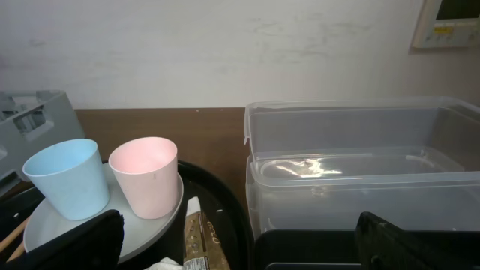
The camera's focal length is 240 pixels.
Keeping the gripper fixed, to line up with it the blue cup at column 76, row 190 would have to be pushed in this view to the right.
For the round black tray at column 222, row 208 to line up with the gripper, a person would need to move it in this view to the right.
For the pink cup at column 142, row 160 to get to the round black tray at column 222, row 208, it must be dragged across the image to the right.
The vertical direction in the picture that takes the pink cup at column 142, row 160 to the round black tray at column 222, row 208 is down.
